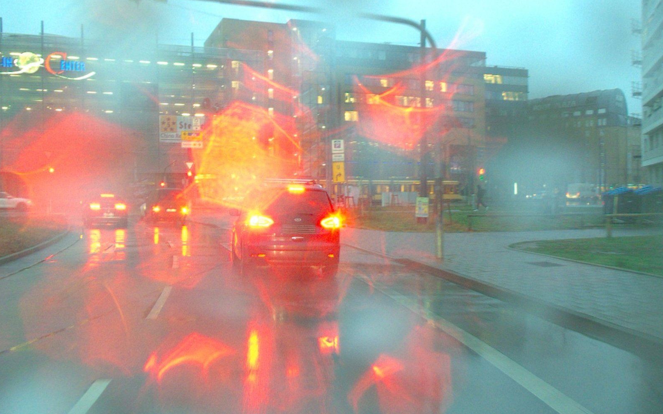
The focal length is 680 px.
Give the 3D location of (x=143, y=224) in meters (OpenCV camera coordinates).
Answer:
(-14.26, 1.26, 51.98)

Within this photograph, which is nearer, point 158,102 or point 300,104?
point 300,104

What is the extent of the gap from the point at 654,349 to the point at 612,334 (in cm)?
76

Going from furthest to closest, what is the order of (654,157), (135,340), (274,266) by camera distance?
(654,157) → (274,266) → (135,340)

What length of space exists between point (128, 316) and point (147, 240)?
44819 mm

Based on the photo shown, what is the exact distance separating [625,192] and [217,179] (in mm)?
32915

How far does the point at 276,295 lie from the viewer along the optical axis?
38.9 ft

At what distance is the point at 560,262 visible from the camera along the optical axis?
1382 centimetres

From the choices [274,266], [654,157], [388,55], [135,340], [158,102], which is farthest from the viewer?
[654,157]

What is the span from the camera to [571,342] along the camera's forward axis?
7.25 m

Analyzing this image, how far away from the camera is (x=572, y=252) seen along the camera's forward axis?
15768mm

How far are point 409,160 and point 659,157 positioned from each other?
136 feet

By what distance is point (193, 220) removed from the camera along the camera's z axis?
52827mm

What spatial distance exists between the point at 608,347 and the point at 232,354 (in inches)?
256

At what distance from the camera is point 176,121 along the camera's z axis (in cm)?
5231

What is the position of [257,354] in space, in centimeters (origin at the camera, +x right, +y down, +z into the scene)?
(-128, 241, 1168)

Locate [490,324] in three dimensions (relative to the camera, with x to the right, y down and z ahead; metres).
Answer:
(1.96, 1.39, 8.31)

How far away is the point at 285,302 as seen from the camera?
38.5ft

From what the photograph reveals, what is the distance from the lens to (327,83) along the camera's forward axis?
3041cm

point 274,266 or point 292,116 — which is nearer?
point 274,266

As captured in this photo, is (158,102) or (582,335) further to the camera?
(158,102)

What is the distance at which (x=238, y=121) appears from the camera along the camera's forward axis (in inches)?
2090

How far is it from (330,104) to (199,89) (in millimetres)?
24375
